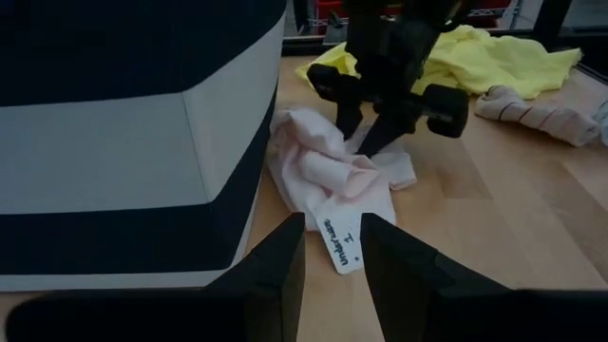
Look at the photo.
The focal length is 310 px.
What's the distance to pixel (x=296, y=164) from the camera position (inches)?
Approximately 12in
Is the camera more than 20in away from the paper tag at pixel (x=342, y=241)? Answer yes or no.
No
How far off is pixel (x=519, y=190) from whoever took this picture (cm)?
Approximately 30cm
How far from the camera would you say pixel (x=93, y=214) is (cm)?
Approximately 18cm
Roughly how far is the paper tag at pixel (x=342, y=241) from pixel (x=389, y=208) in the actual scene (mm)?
Approximately 57mm
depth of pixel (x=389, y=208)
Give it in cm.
Approximately 28cm
